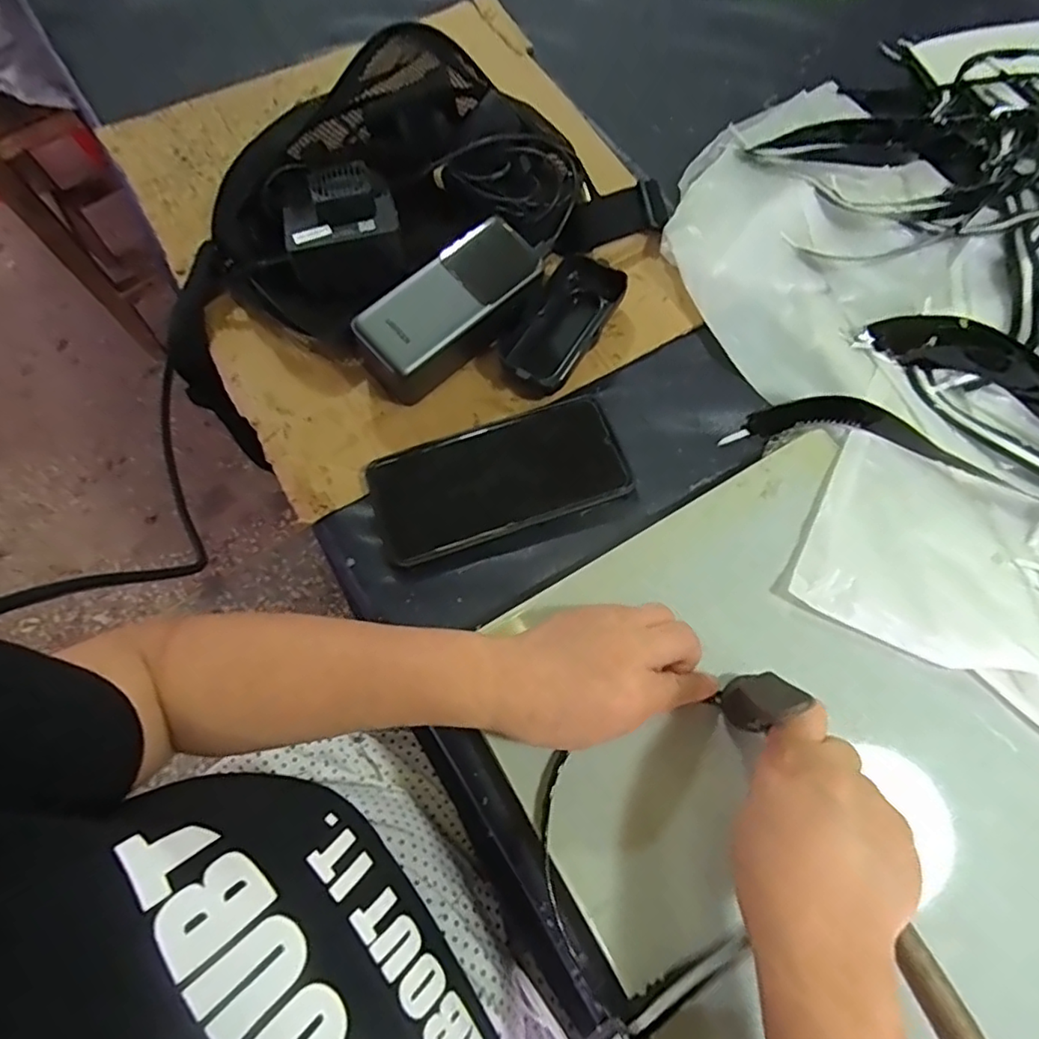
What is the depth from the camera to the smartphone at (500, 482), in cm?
39.4
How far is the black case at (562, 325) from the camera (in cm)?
42.3
